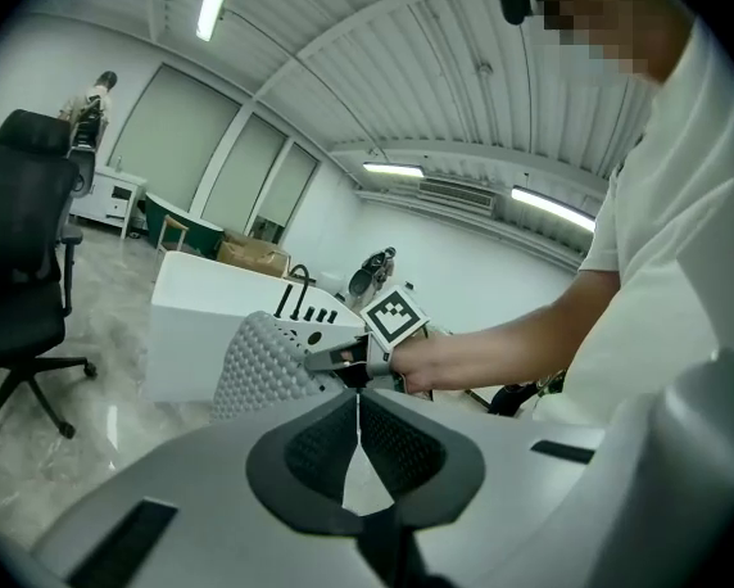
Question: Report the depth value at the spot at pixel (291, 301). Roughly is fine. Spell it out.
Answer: One hundred twenty-seven centimetres

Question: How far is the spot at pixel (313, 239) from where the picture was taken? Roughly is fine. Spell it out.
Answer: Four hundred twelve centimetres

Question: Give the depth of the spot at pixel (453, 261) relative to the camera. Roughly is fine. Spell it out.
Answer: Three hundred twenty-seven centimetres

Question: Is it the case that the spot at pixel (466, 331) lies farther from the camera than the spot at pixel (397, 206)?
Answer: Nope

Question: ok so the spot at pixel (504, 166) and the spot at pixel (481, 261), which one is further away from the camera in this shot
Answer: The spot at pixel (481, 261)

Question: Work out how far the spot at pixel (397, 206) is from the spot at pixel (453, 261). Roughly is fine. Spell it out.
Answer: One hundred seventy-four centimetres

